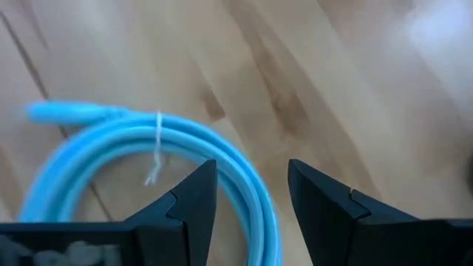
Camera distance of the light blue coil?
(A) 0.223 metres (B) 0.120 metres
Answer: (B)
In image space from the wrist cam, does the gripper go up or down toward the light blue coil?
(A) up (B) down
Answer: (A)
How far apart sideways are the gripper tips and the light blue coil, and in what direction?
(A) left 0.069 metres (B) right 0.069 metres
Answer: (A)
